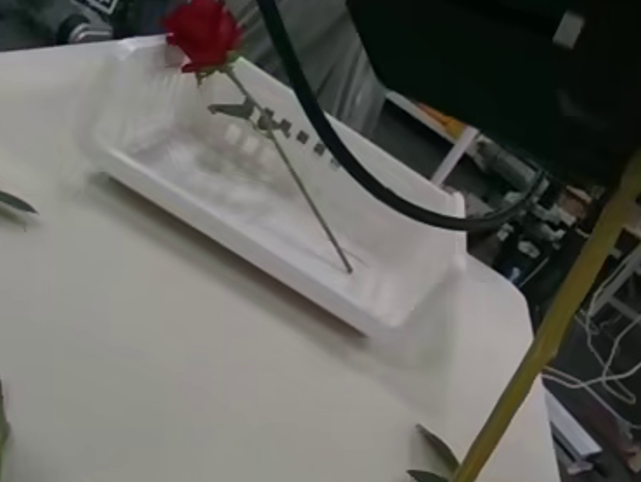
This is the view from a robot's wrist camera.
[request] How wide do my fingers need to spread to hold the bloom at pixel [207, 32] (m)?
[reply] 0.061 m.
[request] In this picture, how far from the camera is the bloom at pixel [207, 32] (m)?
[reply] 0.644 m.
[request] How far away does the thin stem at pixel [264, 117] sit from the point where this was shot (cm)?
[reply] 80.4 cm.
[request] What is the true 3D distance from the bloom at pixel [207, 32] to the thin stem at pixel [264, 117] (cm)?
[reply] 16.7 cm.
